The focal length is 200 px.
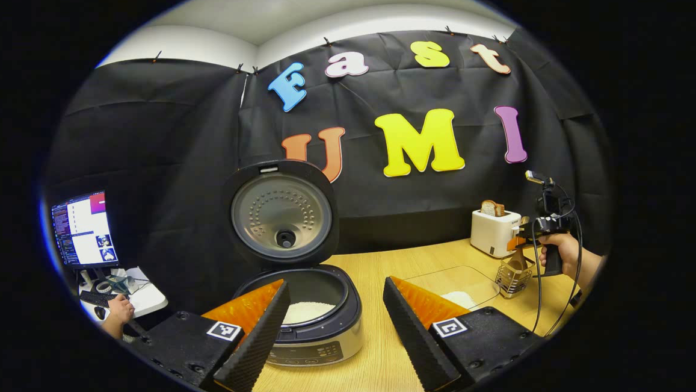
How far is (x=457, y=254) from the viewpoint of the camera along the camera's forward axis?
58.6 centimetres

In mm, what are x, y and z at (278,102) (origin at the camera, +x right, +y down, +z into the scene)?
(-358, -565, 844)

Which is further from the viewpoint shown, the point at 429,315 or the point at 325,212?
the point at 325,212

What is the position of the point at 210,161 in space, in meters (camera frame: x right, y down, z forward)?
(-0.658, -0.198, 0.731)

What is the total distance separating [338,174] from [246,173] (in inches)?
21.23

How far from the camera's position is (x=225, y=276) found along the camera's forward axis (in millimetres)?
719

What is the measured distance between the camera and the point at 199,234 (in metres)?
0.66

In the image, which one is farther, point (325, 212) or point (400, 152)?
point (400, 152)

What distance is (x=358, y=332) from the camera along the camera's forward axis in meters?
0.20

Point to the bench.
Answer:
(387, 368)

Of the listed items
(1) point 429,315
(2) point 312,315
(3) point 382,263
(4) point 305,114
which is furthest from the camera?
(4) point 305,114

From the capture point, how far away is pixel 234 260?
2.568ft

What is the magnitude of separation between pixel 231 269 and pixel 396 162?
3.119ft

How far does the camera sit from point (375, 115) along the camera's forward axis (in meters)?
0.73

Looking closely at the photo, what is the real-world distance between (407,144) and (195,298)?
123.3cm

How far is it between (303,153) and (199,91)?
0.74 meters

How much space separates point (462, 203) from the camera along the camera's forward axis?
0.67 metres

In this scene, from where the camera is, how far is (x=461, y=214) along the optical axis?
0.68m
